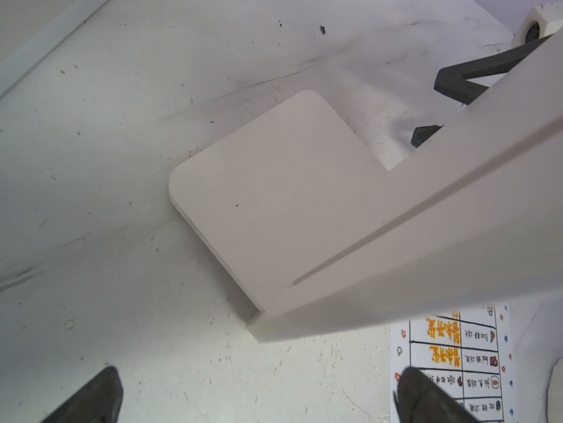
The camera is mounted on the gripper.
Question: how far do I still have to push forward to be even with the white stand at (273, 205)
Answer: 11.9 centimeters.

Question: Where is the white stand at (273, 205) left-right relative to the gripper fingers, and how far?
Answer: Right by 0.6 centimeters.

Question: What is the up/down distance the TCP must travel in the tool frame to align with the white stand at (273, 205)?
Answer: Up by 1.1 centimeters.

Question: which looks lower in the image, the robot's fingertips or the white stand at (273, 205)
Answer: The robot's fingertips.

